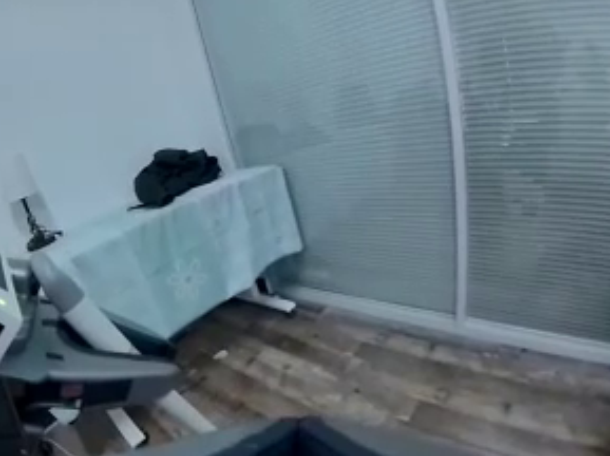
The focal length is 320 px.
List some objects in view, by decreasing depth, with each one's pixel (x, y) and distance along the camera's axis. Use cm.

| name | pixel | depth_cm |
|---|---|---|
| black bag | [169, 174] | 128.4 |
| light blue tablecloth | [159, 271] | 103.2 |

